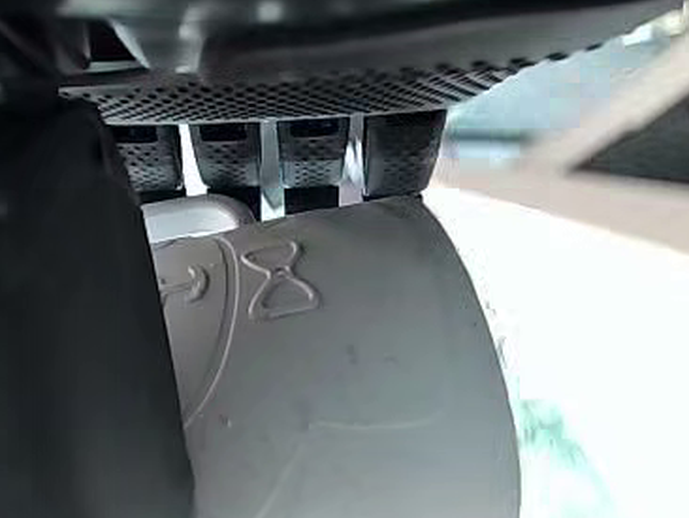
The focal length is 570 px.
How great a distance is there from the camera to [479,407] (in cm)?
9.6

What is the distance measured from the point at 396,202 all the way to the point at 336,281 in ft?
0.071

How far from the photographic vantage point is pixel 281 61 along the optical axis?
0.209ft

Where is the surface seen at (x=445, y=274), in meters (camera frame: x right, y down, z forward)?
(0.017, 0.003, 0.103)

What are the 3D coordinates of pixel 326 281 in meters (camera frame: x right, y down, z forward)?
(-0.003, 0.004, 0.099)

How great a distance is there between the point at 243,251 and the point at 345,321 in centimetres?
2.3

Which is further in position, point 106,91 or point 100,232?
point 106,91

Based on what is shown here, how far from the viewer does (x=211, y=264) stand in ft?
0.329

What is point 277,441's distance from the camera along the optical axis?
0.088m

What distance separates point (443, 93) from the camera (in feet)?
0.288

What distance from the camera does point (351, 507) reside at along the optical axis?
0.090 meters

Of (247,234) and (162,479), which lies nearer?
(162,479)

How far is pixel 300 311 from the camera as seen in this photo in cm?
9.6

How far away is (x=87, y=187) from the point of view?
55 millimetres

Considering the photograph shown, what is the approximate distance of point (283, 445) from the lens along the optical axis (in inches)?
3.46

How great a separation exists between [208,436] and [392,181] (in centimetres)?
7.8

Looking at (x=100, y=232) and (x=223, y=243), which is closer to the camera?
(x=100, y=232)

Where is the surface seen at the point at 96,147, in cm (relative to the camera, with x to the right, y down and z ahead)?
(-2.6, -1.2, 5.8)

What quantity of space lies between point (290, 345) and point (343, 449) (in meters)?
0.018

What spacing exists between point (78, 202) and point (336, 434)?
5.5cm
